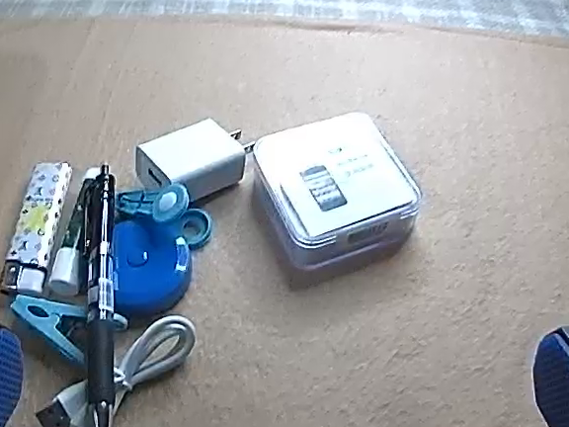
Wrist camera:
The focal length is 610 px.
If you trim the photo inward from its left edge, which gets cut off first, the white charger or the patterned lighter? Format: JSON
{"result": "the patterned lighter"}
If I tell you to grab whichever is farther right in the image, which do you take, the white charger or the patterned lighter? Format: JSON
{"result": "the white charger"}
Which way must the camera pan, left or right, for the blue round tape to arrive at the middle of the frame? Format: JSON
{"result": "left"}
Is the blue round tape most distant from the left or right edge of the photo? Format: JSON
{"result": "right"}
